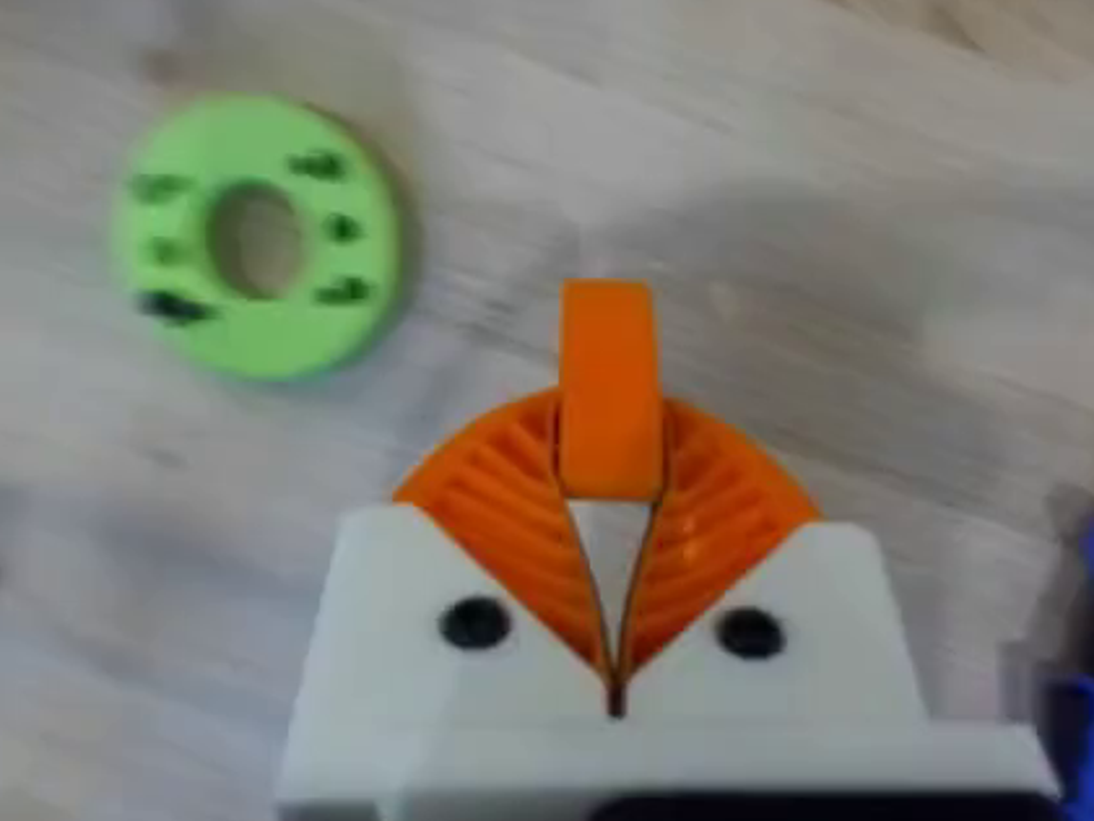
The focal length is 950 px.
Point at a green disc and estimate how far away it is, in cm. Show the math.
Location: (242, 144)
Edge pixels: (115, 237), (398, 237)
Apparent size = 398 − 115 = 283 px
Real size ≈ 9.0 cm
Depth = focal length × real size ÷ apparent size = 950 × 9.0 ÷ 283 = 30.2 cm
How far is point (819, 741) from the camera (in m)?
0.12
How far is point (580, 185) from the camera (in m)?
0.31
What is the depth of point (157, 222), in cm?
29.6
